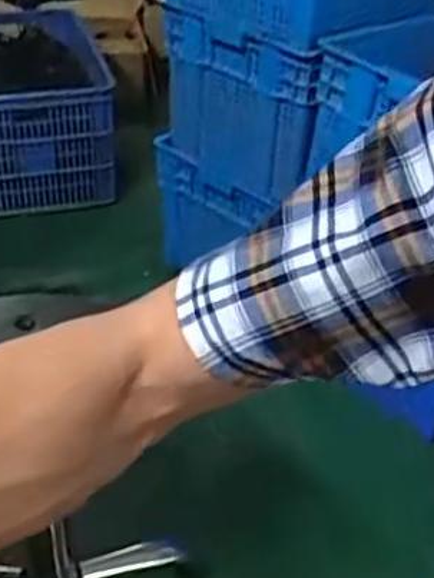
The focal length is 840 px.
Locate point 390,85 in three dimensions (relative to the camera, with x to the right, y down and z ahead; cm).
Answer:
(25.8, -30.3, 130.4)

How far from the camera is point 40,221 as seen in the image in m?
2.122

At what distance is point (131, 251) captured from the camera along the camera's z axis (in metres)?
2.153

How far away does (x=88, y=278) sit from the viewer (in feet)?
6.459

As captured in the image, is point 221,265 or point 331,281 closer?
point 331,281

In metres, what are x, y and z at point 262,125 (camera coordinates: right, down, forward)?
(0.081, -0.293, 1.557)

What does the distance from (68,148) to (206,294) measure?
1790mm

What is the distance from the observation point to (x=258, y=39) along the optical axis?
1467 mm

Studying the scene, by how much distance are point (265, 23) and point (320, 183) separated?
115.2cm

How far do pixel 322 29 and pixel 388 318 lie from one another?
1172mm

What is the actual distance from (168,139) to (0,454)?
1.453 metres

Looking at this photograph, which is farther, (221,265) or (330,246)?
(221,265)

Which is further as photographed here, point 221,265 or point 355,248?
point 221,265

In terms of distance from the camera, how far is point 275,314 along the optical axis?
0.342m

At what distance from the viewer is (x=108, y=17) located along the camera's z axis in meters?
2.762

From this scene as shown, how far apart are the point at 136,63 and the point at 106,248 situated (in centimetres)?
77.0

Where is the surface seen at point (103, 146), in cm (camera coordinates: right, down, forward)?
(-28.0, -34.7, 210.0)

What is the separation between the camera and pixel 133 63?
2.615 meters

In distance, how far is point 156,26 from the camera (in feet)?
8.715

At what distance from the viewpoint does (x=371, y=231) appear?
0.323 meters

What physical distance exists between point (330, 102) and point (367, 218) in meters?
1.113
